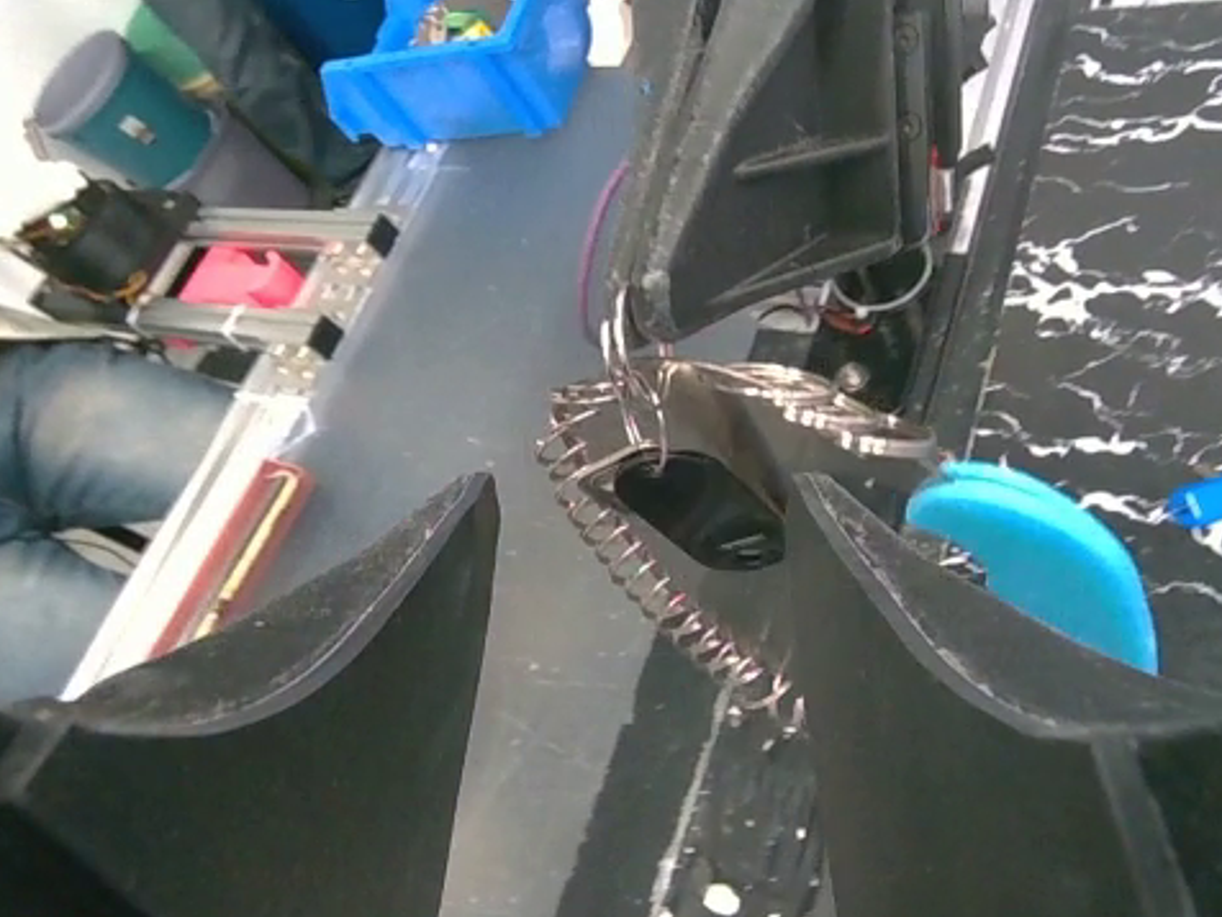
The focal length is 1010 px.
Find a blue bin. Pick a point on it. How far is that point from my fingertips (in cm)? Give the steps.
Where the fingertips would meet: pixel (640, 499), depth ≈ 14.9 cm
Blue bin: pixel (406, 96), depth ≈ 89.9 cm
Ahead = object depth − fingertip depth = 89.9 − 14.9 = 75.0 cm
Right of the fingertips ≈ -21.7 cm
Down from the fingertips ≈ -26.0 cm
Total distance = √(ahead² + right² + down²) = √(75.0² + (-21.7)² + (-26.0)²) = 82.3 cm
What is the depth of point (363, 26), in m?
2.363
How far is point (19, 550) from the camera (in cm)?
90.2
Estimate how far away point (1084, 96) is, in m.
0.678
